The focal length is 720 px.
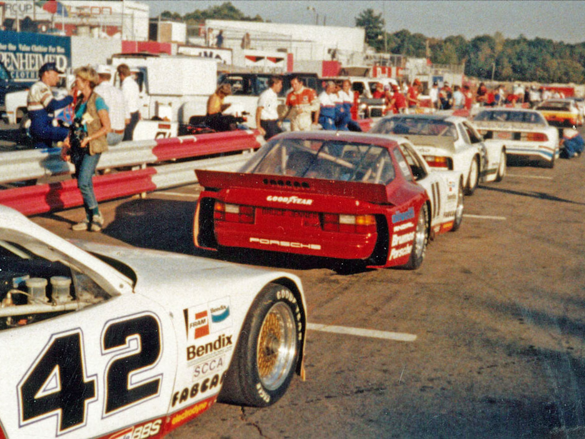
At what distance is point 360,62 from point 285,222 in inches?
1906

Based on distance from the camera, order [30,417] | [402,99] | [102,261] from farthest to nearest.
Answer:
[402,99]
[102,261]
[30,417]

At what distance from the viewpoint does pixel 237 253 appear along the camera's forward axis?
7.07m

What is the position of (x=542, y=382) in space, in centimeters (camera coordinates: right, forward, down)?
(153, 440, 99)

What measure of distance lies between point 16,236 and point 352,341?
282cm

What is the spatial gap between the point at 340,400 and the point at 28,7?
150ft

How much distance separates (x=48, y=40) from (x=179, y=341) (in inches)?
1178

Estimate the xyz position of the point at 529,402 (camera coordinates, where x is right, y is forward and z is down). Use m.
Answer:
(1.35, 4.11, 1.04)

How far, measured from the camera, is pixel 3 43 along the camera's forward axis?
28053mm

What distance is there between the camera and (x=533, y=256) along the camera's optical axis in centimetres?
800

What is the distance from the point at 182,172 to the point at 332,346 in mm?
6927

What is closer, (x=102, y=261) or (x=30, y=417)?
(x=30, y=417)

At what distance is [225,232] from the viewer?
21.1 ft

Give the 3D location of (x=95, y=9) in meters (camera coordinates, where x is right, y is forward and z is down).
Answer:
(-14.29, 52.27, -15.19)

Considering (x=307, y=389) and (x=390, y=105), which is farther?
(x=390, y=105)

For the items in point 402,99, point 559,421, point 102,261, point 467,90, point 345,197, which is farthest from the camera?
point 467,90

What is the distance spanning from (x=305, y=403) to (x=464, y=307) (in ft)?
7.87

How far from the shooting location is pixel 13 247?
304 centimetres

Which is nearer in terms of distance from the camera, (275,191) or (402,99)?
(275,191)

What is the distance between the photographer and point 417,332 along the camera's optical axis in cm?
533

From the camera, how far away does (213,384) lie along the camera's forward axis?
3523mm

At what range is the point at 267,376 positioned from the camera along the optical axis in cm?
394

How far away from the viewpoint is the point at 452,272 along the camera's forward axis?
7165 mm
